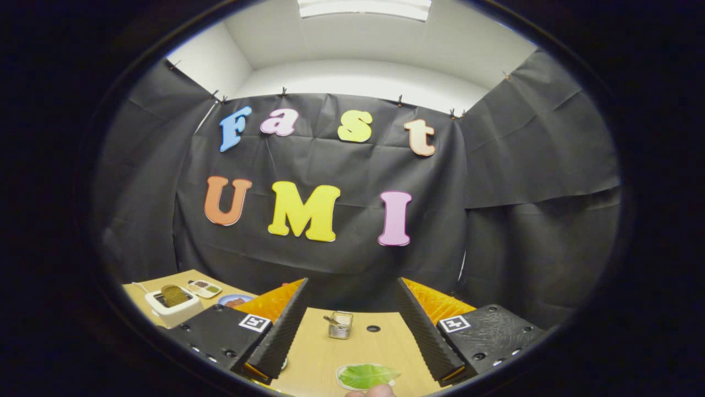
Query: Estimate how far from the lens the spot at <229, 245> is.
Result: Looks like 79.0 cm.
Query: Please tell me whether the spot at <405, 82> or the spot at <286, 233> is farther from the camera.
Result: the spot at <405, 82>
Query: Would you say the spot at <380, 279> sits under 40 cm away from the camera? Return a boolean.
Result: False
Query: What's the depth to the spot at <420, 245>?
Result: Its depth is about 88.5 cm.
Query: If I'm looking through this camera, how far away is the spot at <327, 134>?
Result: It's roughly 94.9 cm from the lens.
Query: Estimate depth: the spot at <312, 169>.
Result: It's 91.5 cm away.
